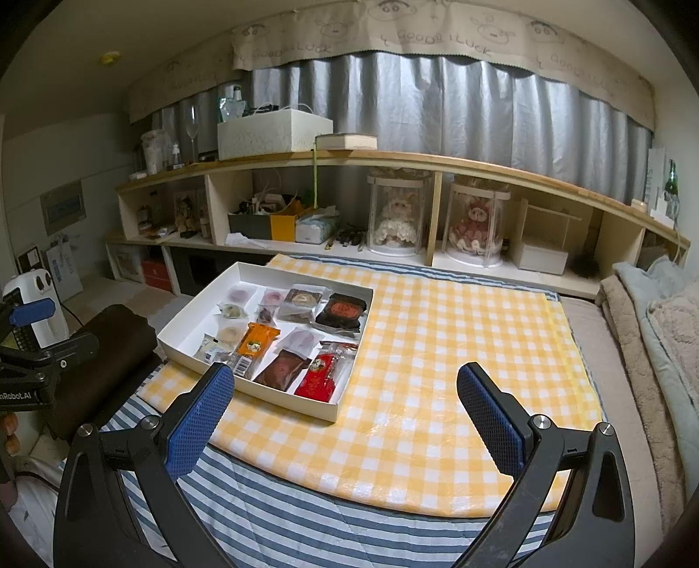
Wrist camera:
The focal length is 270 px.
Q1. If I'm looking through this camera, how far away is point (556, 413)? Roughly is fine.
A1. It's 12 inches away.

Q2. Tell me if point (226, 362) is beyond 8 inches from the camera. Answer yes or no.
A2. yes

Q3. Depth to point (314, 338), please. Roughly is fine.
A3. Close to 18 inches.

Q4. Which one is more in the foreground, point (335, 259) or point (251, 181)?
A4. The nearer one is point (335, 259).

